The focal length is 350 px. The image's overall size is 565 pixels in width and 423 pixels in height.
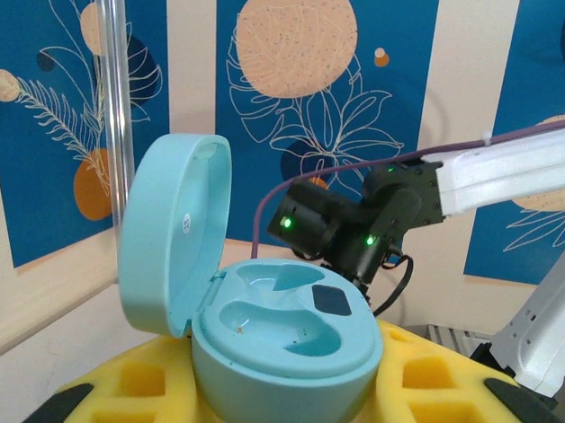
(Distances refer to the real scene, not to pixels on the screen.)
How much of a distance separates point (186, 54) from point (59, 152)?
1.064ft

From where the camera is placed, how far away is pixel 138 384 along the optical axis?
0.253ft

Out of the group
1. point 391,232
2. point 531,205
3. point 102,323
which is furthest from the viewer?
point 102,323

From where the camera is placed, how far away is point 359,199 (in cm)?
72.3

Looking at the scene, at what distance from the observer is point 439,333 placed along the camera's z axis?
719mm

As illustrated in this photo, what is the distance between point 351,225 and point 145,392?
29.2 cm

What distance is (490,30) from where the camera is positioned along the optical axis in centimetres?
59.8

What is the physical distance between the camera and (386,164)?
1.223ft

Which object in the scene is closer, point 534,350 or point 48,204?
point 534,350

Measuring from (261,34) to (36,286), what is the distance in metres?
0.66

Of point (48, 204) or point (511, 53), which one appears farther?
point (48, 204)

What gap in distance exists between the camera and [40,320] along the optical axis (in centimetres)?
68.6

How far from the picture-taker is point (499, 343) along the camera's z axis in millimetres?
410

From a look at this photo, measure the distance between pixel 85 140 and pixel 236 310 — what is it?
2.609 ft

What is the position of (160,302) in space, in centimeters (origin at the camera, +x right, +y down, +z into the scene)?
(-2.5, 1.8, 7.1)

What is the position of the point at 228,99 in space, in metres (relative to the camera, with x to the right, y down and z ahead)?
(-0.113, -0.238, 0.746)

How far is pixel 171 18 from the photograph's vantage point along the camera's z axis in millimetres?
735
